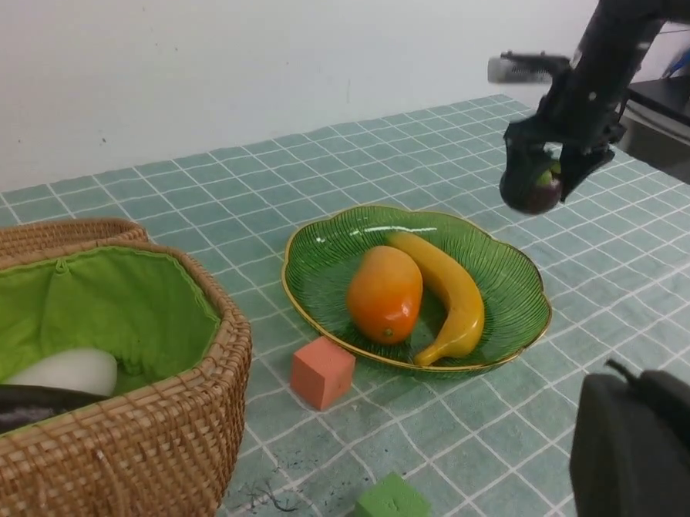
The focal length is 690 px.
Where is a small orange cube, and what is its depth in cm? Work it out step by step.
Location: (322, 373)
Endpoints: (297, 350), (345, 392)
Span in the image = sqrt((345 - 297)^2 + (392 - 350)^2) = 64 px
Actual span: about 5.4 cm
Depth = focal length * actual span / span in the image = 690 * 5.4 / 64 = 58.2 cm
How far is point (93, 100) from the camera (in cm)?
75.7
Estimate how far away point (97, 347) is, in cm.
50.2
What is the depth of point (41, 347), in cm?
49.0
